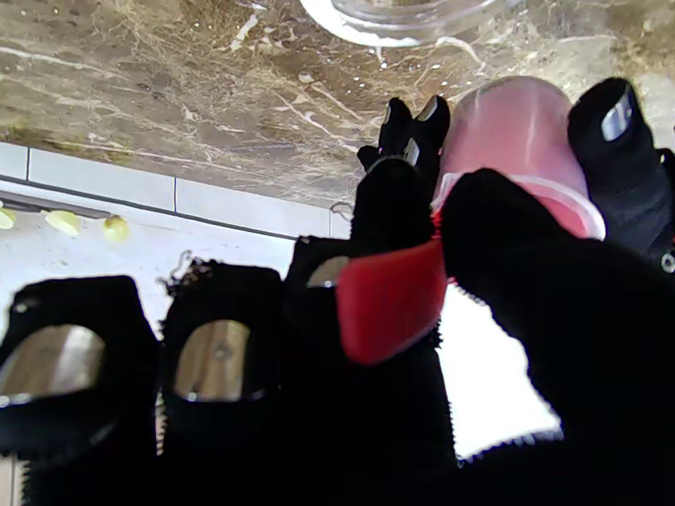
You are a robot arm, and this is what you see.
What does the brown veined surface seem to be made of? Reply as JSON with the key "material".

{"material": "marble or similar stone"}

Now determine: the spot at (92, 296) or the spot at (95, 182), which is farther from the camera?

The spot at (95, 182).

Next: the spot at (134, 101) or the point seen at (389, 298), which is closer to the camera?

The point seen at (389, 298).

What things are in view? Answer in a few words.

Black gripper fingers, pink cup-like container, red object, clear round dish, marbled surface

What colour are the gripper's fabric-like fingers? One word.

Black

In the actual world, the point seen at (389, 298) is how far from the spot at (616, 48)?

Roughly 13.8 in.

